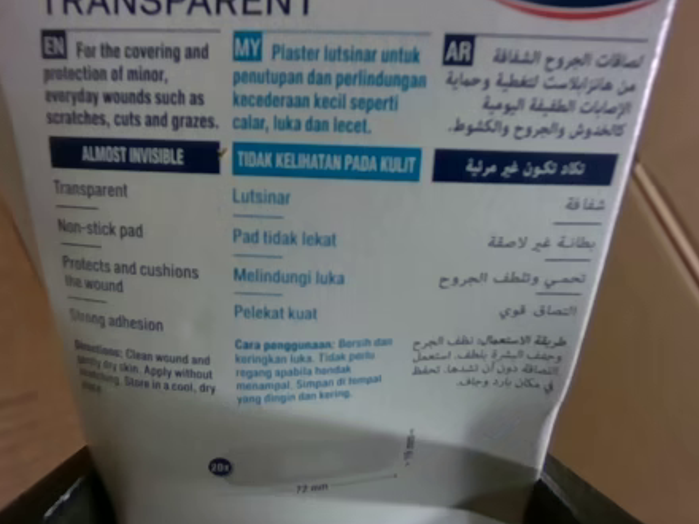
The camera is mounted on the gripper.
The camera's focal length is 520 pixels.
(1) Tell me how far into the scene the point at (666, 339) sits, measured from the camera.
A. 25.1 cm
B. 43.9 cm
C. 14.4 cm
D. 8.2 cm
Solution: B
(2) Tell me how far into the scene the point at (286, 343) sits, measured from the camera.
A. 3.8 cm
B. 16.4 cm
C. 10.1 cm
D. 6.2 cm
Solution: D
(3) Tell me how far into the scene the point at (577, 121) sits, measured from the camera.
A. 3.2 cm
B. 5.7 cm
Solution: B
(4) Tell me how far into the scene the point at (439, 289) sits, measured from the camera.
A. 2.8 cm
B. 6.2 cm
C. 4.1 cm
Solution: B
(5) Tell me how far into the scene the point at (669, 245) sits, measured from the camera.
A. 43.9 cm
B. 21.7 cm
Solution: A
